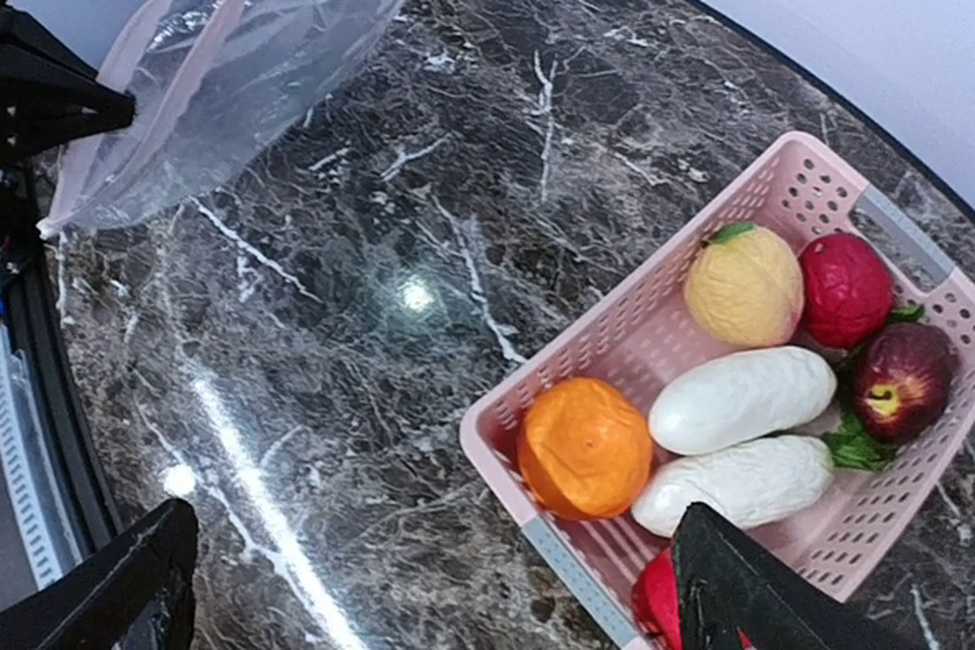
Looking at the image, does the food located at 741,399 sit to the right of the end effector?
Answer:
Yes.
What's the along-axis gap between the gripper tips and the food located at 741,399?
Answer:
About 0.142 metres.
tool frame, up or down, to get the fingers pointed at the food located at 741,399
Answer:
Down.
